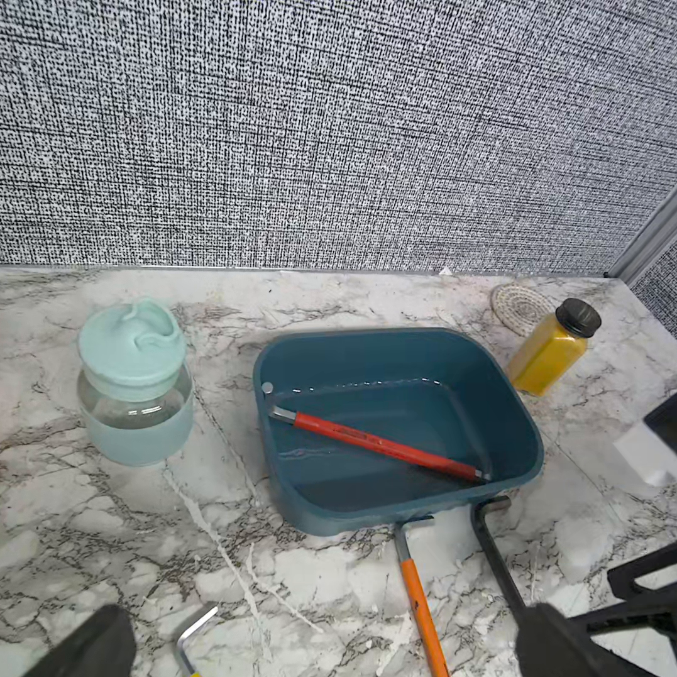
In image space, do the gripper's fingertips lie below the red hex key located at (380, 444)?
Yes.

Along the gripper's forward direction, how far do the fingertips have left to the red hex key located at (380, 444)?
25.4 cm.

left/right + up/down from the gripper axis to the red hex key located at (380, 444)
Right by 5.7 cm, down by 12.9 cm.

